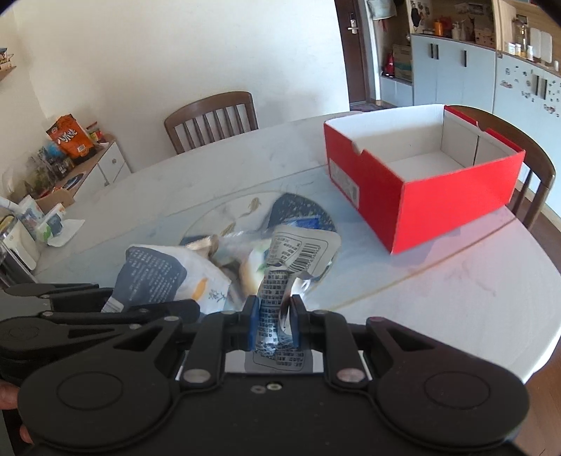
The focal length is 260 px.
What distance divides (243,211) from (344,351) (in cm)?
37.6

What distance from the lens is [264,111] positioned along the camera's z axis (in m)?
1.250

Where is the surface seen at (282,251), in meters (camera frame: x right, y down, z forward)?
(0.004, 0.006, 0.145)

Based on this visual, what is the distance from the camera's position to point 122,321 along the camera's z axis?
0.108 meters

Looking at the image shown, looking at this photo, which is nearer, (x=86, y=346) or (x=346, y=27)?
(x=86, y=346)

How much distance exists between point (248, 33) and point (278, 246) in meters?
1.280

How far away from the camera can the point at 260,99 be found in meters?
1.201

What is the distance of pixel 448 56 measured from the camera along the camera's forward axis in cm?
140.3

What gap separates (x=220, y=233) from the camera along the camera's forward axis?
39.6 centimetres

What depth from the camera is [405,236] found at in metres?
0.284

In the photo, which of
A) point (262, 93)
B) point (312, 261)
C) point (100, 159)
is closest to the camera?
point (312, 261)

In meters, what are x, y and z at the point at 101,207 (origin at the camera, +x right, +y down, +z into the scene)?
(-0.458, -0.086, 0.572)

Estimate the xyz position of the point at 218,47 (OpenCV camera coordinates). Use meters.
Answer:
(-0.269, -0.911, 0.965)

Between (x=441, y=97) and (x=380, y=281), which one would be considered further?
(x=441, y=97)

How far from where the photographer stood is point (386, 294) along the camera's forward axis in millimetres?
269

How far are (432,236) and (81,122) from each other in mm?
1499

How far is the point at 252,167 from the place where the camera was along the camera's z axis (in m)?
0.531

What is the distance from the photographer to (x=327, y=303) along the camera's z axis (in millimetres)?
277

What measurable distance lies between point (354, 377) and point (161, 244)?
0.413 meters

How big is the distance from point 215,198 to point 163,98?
3.116 ft

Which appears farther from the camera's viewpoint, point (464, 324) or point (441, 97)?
point (441, 97)

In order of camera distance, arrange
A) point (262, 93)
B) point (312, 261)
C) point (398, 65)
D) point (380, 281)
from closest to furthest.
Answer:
point (312, 261), point (380, 281), point (262, 93), point (398, 65)

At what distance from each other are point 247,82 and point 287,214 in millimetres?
1051
